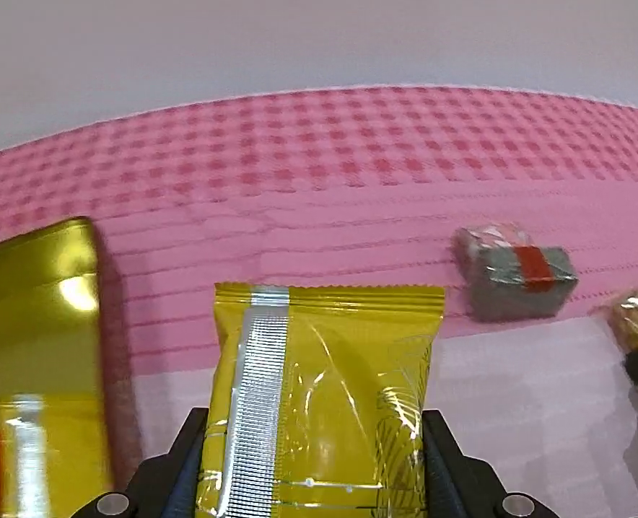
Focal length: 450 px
- If I'm looking through this camera, how far away is point <481, 423>? I need it in mm.
= 199
- If I'm looking through this camera, how far away is point <360, 42>? I need it in mm.
= 399
- If I'm looking through this camera, how far away is point <239, 343>? I need it in mm.
= 116
- If I'm looking through this camera, how far away is point <123, 143>? I need it in mm.
= 373
